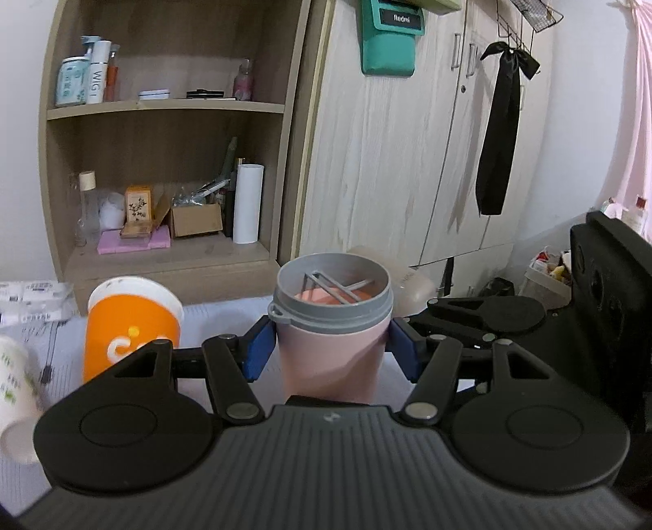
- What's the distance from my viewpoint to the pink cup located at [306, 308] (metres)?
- It's 0.122 metres away.
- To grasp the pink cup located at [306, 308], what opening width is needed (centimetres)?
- Just about 4.9 centimetres.
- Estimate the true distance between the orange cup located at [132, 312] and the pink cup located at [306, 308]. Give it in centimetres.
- ~14.6 centimetres
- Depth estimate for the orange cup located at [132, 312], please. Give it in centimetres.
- Maybe 18.1 centimetres.
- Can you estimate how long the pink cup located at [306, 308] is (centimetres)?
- Around 7.3 centimetres long.
